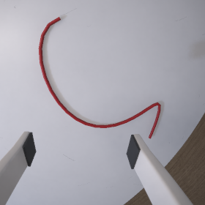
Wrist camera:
How much greater is the camera distance to pixel (100, 113) than to pixel (74, 12), in inches? Answer in JSON. Answer: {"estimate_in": 2.2}
How much greater is the camera distance to pixel (98, 131) than to pixel (24, 168), in inches? Answer in JSON. Answer: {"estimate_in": 5.7}
Pick the farther one: pixel (127, 181) or pixel (141, 81). Answer in JSON. Answer: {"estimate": "pixel (127, 181)"}
How far is pixel (49, 26) from me, looking through this camera, in inches? Answer in JSON. Answer: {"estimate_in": 6.4}
how far is it pixel (127, 181) to pixel (74, 12)
Give it in inches. Answer in JSON. Answer: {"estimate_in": 13.2}
Work out how far pixel (141, 81) is from pixel (24, 168). Give it in inches. Answer in JSON. Answer: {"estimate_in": 7.2}
